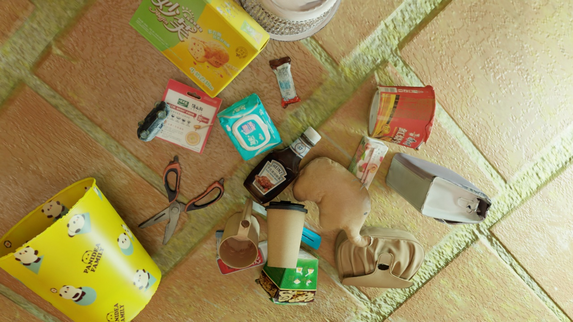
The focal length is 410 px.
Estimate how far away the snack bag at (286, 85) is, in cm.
85.5
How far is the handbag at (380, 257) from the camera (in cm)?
96.8
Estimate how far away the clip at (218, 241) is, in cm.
96.1
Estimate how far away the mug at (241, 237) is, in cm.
90.3
